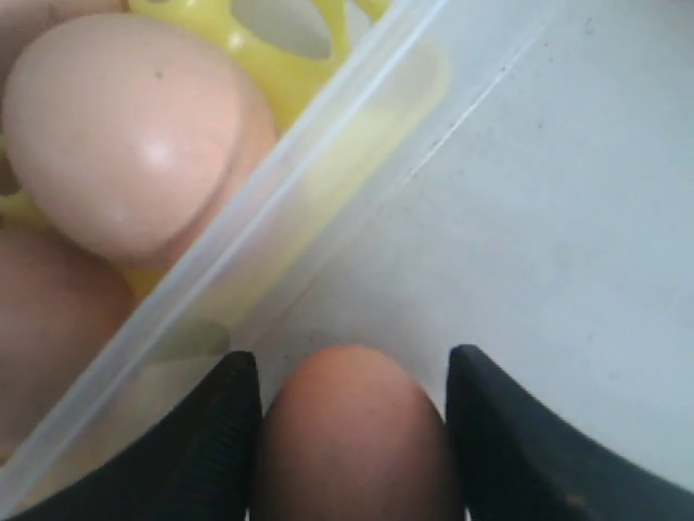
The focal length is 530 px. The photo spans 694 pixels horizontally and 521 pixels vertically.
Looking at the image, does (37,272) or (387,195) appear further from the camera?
(387,195)

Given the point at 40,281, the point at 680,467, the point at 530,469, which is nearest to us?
the point at 530,469

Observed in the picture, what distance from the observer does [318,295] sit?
0.475 ft

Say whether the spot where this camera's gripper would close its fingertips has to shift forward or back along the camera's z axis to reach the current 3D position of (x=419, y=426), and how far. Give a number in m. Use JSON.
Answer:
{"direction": "back", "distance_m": 0.020}

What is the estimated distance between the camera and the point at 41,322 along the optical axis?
94 millimetres

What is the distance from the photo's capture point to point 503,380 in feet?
0.322

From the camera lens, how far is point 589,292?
0.424 ft

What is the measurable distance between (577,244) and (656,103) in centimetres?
3.7

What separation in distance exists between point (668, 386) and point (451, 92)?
3.38 inches

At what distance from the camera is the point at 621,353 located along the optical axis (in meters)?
0.127

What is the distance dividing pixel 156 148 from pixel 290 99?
1.31 inches

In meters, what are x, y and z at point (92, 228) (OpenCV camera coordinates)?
(-0.042, -0.002, 0.089)

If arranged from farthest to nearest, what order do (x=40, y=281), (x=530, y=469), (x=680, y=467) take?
(x=680, y=467)
(x=40, y=281)
(x=530, y=469)

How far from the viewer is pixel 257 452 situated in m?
0.106

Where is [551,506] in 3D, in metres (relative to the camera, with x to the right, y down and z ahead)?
(0.025, 0.032, 0.065)

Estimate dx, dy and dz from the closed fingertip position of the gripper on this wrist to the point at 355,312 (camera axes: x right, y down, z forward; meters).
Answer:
(0.001, -0.014, 0.022)

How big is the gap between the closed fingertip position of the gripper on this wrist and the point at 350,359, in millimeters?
14

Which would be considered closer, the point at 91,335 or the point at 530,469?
the point at 530,469

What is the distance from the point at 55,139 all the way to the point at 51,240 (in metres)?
0.031

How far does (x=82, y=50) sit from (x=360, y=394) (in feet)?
0.250

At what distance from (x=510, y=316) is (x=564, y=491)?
7.0 centimetres

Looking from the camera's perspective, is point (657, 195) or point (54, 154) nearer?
point (54, 154)

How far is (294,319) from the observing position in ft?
0.480

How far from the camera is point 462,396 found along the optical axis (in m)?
0.105

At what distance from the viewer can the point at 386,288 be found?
14.0cm

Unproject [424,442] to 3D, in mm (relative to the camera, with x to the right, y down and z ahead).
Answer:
(15, 37, 99)

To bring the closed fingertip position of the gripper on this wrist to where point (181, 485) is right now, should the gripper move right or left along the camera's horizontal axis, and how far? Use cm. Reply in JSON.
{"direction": "left", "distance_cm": 2.3}
